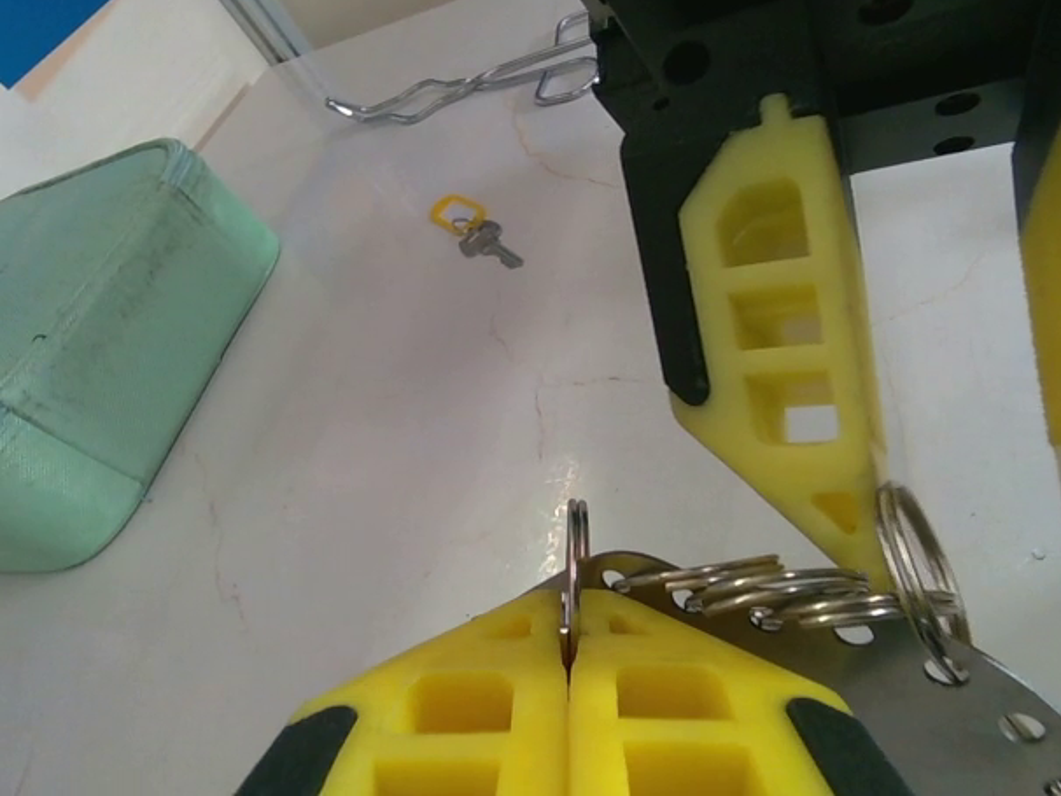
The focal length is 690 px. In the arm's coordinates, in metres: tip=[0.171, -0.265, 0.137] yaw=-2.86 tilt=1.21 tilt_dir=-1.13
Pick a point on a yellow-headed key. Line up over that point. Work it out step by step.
Yellow-headed key: at (470, 223)
Going straight down, the gripper lands at: (764, 794)
Offset right in the picture ≈ -0.110 m
Offset up in the picture ≈ 0.293 m
Picture right, in the arm's axes = (cos(yaw), sin(yaw)) = (cos(-2.86), sin(-2.86)) = (-0.961, -0.278)
Picture up, in the arm's axes = (-sin(yaw), cos(yaw)) = (0.278, -0.961)
Move = offset right × picture right + offset up × picture up = -0.110 × (-0.961, -0.278) + 0.293 × (0.278, -0.961) = (0.187, -0.251) m
Goal = tip + move = (0.171, -0.265) + (0.187, -0.251) = (0.358, -0.516) m
Length of the move = √(0.187² + (-0.251)²) = 0.313 m
Lined up before the move (within 0.02 m)? 0.313 ≥ 0.02, so no
